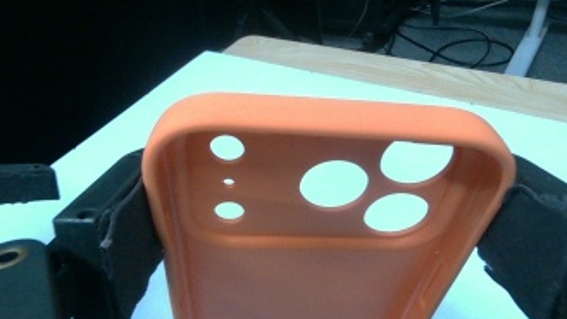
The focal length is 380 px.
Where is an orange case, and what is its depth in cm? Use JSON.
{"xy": [293, 280], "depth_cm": 9.9}
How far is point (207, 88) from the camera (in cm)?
51.1
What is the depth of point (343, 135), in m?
0.067
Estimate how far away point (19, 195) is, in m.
0.226
